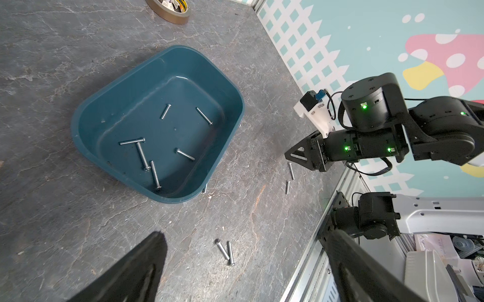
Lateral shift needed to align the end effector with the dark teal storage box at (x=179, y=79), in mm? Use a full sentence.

The sideways correction needed to align the end effector with the dark teal storage box at (x=179, y=79) is 130 mm left.

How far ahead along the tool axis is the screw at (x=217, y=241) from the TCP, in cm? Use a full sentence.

Ignoring sideways offset, the screw at (x=217, y=241) is ahead of the fingertips along the gripper's axis by 11.7 cm.

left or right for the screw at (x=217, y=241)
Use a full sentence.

To reach the screw at (x=217, y=241), the hand has to go left.

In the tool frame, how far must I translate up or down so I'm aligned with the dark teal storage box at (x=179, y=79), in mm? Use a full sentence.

For the arm to point straight at the dark teal storage box at (x=179, y=79), its up/down shift in gripper coordinates is 48 mm up.

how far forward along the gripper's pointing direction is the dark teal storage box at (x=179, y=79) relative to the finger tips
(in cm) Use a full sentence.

The axial distance from the jaws to the dark teal storage box at (x=179, y=79) is 29.8 cm.

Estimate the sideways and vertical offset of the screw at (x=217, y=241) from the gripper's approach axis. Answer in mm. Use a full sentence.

Aligning the claw with the screw at (x=217, y=241) in the tool frame takes 43 mm left and 166 mm down.

